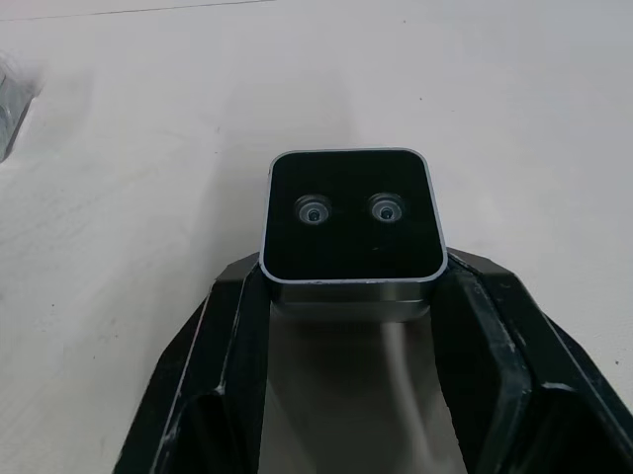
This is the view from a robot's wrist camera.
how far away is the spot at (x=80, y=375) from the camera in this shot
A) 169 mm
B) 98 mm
B
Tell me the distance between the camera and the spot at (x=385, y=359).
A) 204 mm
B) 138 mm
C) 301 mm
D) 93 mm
D
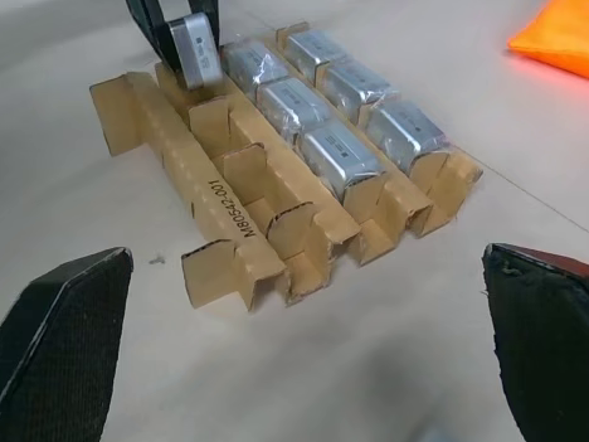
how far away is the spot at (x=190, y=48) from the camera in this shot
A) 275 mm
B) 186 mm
A
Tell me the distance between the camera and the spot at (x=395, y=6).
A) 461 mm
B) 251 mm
A
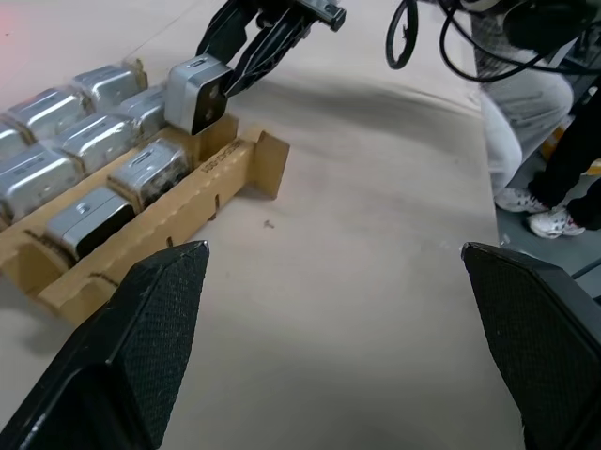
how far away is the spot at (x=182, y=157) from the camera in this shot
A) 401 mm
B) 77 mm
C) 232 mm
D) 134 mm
C
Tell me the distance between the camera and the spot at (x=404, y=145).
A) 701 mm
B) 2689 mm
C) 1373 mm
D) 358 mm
D
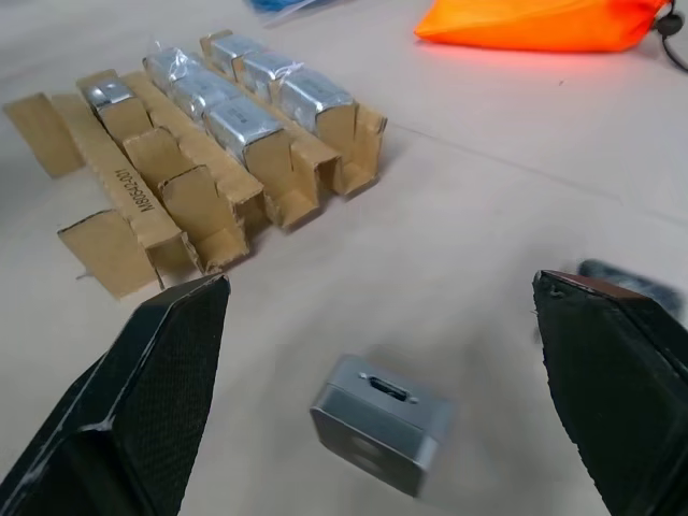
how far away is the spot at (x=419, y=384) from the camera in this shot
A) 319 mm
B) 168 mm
B
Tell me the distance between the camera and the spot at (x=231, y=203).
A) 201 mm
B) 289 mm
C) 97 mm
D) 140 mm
A
